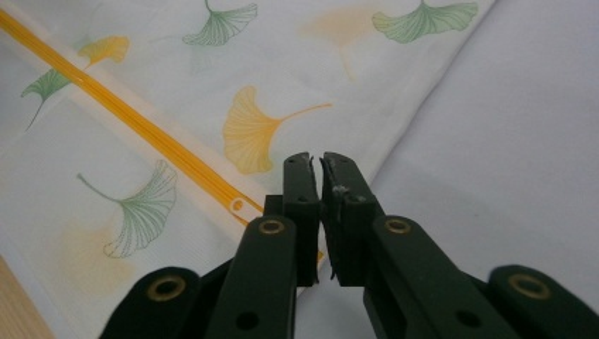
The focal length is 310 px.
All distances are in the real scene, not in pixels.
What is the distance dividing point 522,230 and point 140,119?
20.7cm

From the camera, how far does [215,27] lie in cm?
21.0

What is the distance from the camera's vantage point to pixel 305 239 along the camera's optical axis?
7.8 cm

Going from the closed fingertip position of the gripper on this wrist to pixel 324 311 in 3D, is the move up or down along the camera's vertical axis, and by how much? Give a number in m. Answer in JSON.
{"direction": "down", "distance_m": 0.052}

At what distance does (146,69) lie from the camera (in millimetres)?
207

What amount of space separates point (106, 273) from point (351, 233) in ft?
0.453

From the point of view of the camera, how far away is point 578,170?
126 mm

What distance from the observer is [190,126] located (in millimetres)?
179

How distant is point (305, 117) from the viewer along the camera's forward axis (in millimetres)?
165

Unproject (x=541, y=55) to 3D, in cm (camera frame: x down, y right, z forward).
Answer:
(-5.6, 11.9, 15.0)

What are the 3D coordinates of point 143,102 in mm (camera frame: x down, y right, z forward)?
(-43, -100, 196)

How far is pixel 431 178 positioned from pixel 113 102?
0.651 ft

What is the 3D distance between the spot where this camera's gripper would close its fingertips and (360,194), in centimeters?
3.3

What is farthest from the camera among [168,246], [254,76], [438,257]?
[254,76]

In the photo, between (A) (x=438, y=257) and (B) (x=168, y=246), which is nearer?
(A) (x=438, y=257)

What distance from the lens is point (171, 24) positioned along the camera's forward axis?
22.2 cm

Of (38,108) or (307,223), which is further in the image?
(38,108)

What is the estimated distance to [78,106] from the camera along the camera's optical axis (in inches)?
8.14

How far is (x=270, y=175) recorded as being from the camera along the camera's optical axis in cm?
15.5

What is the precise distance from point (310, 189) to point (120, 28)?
0.233 m

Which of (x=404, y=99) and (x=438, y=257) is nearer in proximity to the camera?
(x=438, y=257)

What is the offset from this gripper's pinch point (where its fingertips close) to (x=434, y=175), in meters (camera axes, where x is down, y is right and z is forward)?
(-0.004, 0.052, 0.026)

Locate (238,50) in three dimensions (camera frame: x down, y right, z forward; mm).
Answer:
(-76, -39, 197)

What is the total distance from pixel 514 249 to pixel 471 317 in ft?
0.303

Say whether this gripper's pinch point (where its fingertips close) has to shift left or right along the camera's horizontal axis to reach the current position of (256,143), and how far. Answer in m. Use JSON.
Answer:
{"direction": "left", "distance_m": 0.032}

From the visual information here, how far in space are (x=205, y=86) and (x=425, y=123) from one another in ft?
0.424

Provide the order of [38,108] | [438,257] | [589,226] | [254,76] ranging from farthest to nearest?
[38,108] → [254,76] → [589,226] → [438,257]
